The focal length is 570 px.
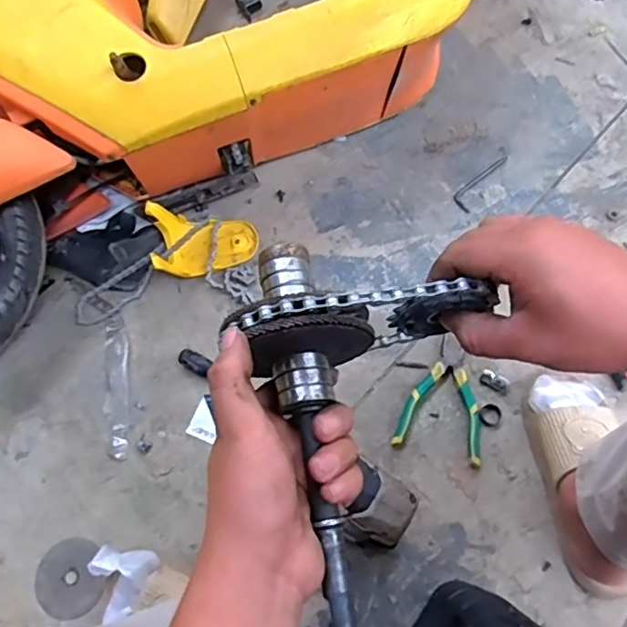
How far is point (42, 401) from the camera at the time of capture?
87.0cm

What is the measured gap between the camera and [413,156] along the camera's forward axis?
972 mm

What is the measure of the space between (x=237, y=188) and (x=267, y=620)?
758 millimetres

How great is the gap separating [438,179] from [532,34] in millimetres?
358

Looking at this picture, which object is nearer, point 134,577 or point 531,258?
point 531,258

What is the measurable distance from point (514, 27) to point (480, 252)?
930 millimetres

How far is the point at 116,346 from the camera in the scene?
0.89m

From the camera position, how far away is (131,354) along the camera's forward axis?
880 mm

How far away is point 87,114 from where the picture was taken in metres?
0.74

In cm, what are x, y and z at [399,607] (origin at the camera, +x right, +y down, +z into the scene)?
(11.0, 37.3, 73.8)

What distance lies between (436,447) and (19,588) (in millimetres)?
588

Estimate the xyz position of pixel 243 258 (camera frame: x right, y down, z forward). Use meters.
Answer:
(-0.112, -0.089, 0.927)

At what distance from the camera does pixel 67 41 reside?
2.393 ft

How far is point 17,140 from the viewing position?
74.5cm

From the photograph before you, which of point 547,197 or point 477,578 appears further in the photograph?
point 547,197

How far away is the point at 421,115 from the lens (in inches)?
39.25

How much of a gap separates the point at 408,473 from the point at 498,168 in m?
0.52

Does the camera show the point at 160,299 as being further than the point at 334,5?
Yes

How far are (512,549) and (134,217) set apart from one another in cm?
74.8

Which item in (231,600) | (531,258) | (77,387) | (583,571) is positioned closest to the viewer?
(231,600)

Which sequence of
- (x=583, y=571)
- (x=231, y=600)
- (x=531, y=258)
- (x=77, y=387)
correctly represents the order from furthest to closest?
(x=77, y=387)
(x=583, y=571)
(x=531, y=258)
(x=231, y=600)

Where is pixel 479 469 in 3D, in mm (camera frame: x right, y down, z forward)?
(228, 214, 790)

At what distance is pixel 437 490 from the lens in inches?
30.82
